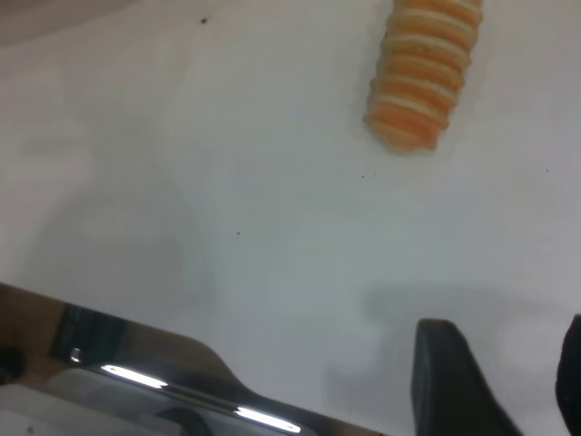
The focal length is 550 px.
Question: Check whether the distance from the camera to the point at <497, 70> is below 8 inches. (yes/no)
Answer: No.

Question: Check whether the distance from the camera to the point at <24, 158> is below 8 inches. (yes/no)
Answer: No.

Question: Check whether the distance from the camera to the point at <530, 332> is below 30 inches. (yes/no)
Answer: Yes.

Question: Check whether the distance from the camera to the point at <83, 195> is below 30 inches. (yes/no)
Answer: Yes.

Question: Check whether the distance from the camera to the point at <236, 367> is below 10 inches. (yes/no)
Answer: No.

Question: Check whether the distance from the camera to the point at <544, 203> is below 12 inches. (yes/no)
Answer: No.

